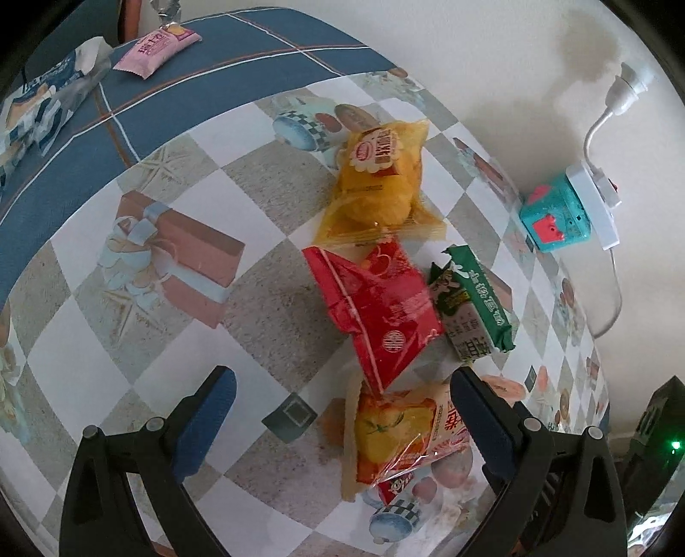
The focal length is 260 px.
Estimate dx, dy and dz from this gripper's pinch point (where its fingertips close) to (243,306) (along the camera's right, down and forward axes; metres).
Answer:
(-0.051, -0.028, 0.001)

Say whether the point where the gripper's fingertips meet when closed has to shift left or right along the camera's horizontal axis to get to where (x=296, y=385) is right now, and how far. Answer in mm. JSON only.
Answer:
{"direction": "left", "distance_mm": 24}

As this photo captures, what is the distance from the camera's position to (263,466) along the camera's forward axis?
11.4cm

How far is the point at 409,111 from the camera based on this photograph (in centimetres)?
24.1

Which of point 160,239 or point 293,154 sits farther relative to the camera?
point 293,154

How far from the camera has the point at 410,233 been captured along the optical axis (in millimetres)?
153

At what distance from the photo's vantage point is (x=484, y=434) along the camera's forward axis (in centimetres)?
7.4

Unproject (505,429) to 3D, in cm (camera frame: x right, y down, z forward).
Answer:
(5.3, 4.3, 6.4)

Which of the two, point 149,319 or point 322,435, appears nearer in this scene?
point 149,319

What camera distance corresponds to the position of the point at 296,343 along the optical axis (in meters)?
0.138

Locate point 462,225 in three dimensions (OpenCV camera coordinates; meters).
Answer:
(0.111, -0.063, 0.218)

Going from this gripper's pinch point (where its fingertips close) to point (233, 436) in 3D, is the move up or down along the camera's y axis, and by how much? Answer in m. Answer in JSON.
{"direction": "down", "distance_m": 0.038}

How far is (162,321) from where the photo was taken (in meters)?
0.113

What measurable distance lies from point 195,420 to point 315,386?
0.247ft

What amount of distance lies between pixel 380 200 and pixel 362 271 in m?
0.049

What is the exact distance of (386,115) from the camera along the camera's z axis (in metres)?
0.221

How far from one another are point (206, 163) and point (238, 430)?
6.34 inches

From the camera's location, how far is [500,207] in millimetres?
263

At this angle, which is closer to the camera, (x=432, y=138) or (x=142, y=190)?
(x=142, y=190)

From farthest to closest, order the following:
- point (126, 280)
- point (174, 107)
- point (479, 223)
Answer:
point (479, 223), point (174, 107), point (126, 280)

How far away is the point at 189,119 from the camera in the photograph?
141 mm

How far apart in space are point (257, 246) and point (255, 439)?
10.6 centimetres

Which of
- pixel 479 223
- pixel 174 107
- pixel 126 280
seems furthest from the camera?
pixel 479 223

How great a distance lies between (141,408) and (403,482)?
0.150 m

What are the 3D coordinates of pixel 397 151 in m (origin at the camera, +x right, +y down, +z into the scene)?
(0.032, -0.083, 0.134)

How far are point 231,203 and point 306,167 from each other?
6.0cm

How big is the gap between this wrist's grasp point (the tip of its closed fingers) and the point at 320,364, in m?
0.015
